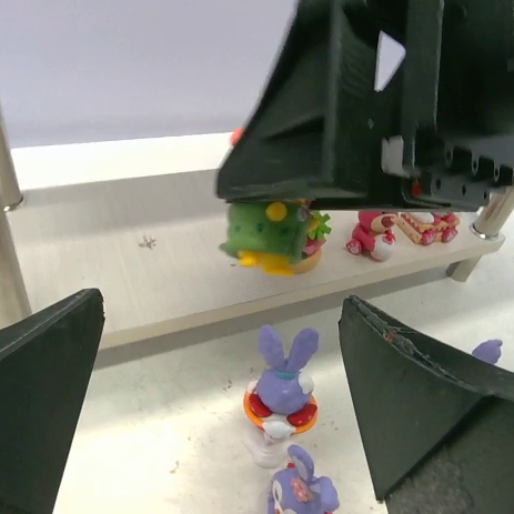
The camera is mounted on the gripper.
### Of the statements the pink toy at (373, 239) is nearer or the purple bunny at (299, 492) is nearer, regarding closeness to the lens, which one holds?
the purple bunny is nearer

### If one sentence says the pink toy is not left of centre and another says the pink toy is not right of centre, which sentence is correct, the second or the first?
the first

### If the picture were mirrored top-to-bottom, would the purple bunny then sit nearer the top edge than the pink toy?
yes

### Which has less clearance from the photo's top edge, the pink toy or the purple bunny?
the pink toy

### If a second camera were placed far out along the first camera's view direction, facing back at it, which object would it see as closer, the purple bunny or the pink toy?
the pink toy

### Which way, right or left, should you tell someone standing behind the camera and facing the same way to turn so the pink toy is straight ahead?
right

